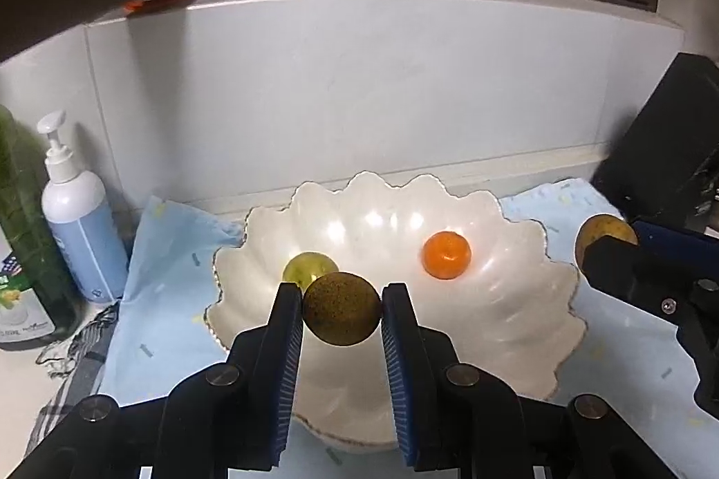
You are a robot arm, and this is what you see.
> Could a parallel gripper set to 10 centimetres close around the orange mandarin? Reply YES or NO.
YES.
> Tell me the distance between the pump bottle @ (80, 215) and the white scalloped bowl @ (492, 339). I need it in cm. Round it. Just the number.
35
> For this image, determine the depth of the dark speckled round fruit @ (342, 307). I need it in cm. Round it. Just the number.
11
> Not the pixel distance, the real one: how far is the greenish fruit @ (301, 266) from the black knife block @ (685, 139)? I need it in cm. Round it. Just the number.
42
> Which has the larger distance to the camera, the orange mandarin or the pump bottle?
orange mandarin
